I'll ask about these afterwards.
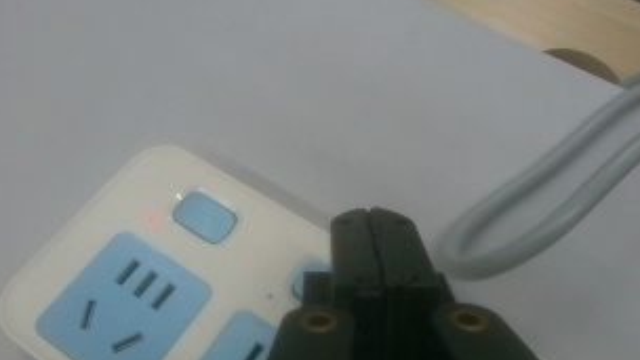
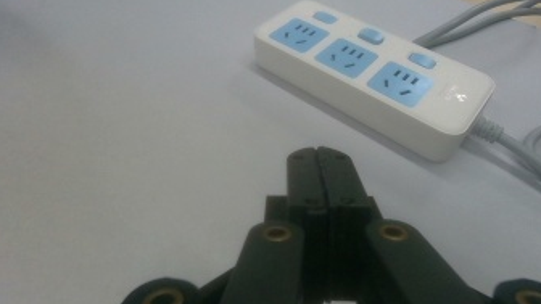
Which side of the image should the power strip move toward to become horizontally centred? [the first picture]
Right.
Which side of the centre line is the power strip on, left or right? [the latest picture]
Right.
